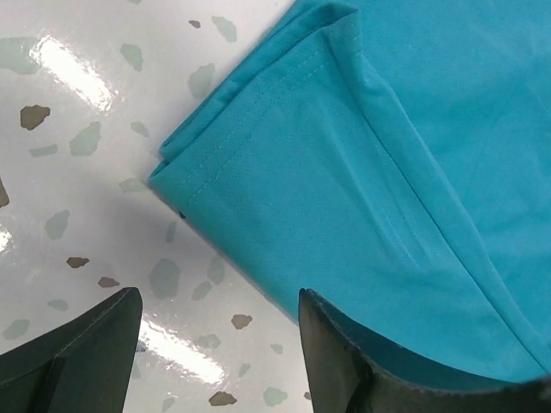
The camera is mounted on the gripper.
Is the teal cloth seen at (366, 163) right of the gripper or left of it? right
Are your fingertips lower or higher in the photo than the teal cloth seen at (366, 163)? lower
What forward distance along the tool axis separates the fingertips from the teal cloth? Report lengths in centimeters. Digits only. 8.2
